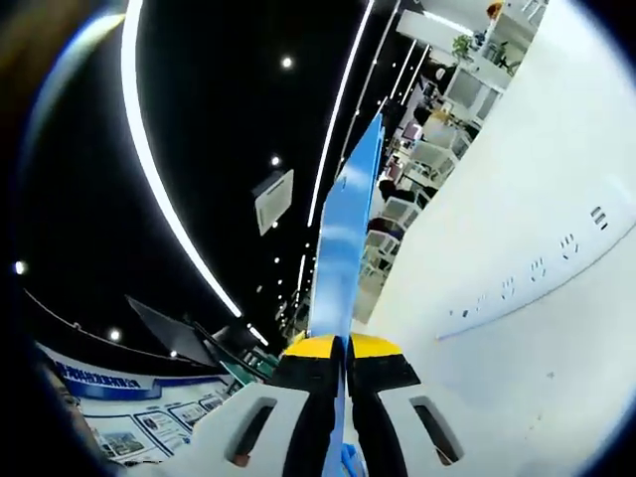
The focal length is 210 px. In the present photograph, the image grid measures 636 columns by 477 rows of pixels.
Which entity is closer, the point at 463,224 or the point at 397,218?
the point at 463,224

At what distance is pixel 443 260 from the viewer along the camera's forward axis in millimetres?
398

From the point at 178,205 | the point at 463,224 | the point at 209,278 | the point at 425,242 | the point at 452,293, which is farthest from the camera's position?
the point at 209,278

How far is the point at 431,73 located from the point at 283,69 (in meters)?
1.968

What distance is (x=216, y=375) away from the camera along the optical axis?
13.419ft

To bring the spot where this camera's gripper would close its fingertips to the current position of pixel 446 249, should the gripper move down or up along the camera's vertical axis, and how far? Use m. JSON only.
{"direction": "up", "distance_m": 0.037}

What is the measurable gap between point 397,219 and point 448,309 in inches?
113.41

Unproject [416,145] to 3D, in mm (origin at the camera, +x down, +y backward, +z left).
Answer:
(-1211, -2337, -980)

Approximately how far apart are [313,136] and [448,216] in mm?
4082

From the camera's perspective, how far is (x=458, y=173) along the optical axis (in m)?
0.557

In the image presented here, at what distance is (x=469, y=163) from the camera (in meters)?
0.487

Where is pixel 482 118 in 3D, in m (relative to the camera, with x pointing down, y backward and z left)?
(-1.265, -1.516, -1.476)

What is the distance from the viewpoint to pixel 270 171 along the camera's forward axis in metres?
3.354

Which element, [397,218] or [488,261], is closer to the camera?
[488,261]

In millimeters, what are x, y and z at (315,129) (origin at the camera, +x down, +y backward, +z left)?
(-2270, -3826, 487)

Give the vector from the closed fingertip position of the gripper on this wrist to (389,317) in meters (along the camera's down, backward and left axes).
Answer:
(0.155, -0.414, -0.125)

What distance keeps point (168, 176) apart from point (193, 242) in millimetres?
831

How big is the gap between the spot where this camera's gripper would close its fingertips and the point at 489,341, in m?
0.157

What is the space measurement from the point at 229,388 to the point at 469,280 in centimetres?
592.9

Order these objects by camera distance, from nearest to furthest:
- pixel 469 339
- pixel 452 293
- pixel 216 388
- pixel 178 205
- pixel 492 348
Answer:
pixel 492 348
pixel 469 339
pixel 452 293
pixel 178 205
pixel 216 388

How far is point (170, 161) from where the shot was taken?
1560 mm

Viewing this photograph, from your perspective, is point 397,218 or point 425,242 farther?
point 397,218

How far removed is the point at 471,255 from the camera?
292 millimetres

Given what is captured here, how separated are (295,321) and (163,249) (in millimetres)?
4782

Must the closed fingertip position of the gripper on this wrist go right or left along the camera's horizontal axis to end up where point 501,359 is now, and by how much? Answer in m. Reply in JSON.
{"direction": "right", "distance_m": 0.139}

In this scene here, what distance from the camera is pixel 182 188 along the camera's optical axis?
189.6 centimetres

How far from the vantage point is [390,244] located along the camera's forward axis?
138.60 inches
